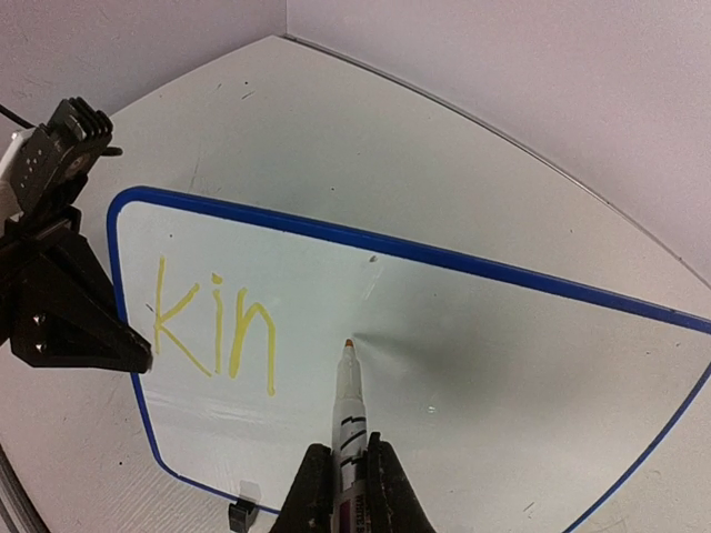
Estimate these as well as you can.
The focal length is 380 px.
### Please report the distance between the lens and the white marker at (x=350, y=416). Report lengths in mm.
101 millimetres

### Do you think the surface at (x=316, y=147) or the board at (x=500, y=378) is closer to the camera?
the board at (x=500, y=378)

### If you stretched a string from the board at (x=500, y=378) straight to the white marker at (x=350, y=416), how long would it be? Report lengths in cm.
7.6 centimetres

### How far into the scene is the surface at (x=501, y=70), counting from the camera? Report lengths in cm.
48.0 centimetres

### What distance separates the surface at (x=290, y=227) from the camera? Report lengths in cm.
13.2 centimetres

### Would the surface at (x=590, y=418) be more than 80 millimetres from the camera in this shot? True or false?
true

